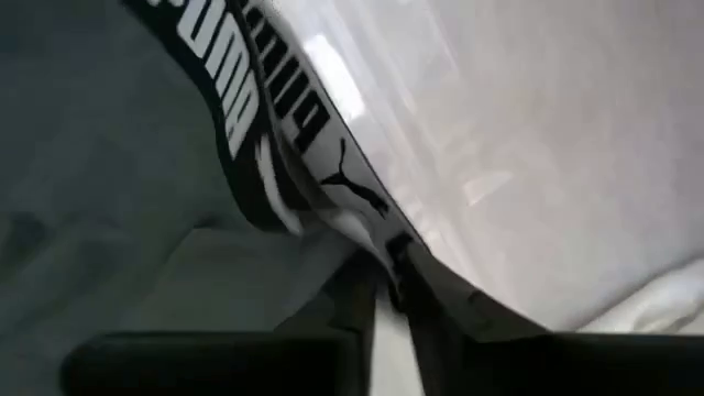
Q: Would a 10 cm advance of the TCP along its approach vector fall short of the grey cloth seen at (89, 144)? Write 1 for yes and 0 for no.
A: 0
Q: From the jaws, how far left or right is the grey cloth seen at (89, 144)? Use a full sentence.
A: The lateral shift required before the jaws line up with the grey cloth seen at (89, 144) is 13 cm left.
